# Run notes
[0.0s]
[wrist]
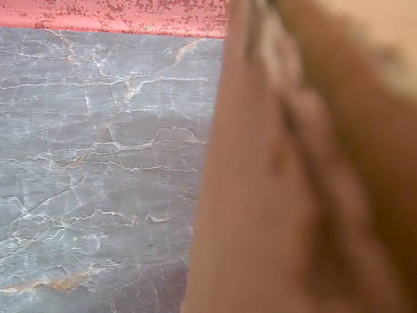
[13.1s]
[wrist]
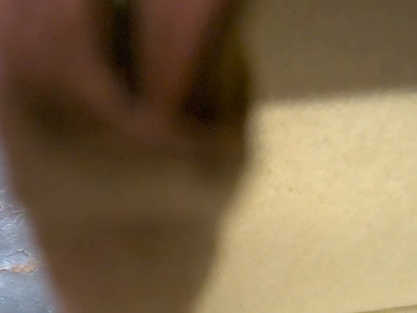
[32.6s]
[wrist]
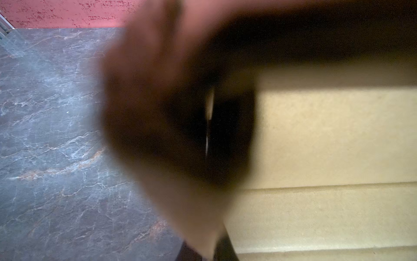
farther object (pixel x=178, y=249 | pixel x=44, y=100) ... pixel x=44, y=100
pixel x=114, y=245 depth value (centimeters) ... 13.9
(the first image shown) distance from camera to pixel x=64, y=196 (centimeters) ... 20.0
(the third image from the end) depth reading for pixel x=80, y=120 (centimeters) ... 24.8
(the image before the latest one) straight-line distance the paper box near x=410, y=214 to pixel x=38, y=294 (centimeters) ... 16.5
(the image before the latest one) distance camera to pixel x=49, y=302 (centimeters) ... 14.8
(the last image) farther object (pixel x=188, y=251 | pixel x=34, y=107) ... pixel x=34, y=107
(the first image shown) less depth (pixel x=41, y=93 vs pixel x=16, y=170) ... pixel x=16, y=170
